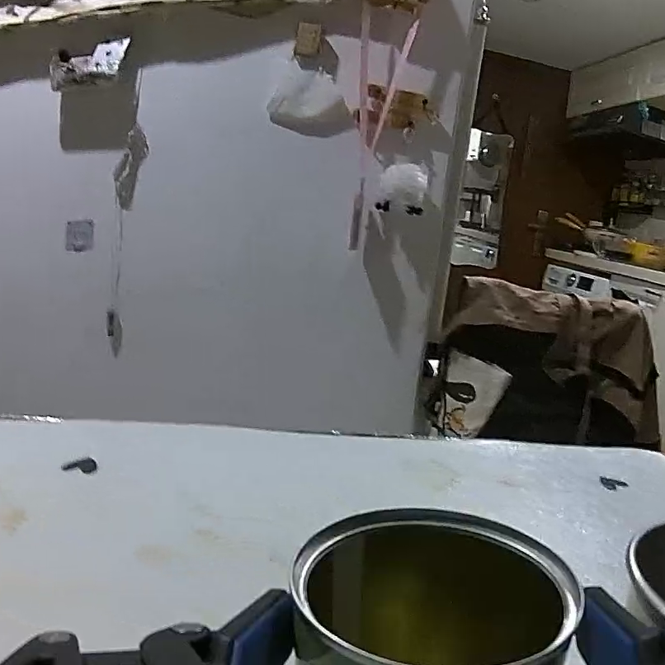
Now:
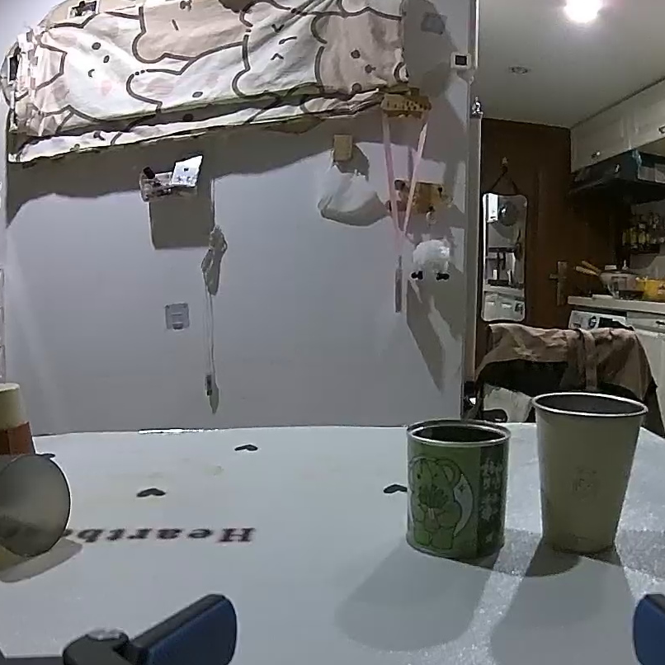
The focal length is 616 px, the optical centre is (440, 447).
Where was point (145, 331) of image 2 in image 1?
[41, 252]
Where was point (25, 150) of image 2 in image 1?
out of view
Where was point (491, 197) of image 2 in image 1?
[474, 133]
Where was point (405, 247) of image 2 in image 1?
[371, 168]
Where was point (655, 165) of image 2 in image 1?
[662, 121]
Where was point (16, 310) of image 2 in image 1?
out of view
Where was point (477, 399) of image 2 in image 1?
[440, 365]
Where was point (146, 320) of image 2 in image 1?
[43, 239]
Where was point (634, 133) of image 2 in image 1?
[644, 83]
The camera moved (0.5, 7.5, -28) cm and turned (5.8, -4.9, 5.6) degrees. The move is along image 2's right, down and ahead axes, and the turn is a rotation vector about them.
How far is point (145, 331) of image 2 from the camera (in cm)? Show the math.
Same point in image 1: (41, 252)
Lens distortion: too large to triangulate
Depth by eye ≈ 126.0 cm
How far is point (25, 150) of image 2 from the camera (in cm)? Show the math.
Same point in image 1: out of view, so can't triangulate
Depth by eye ≈ 105.0 cm
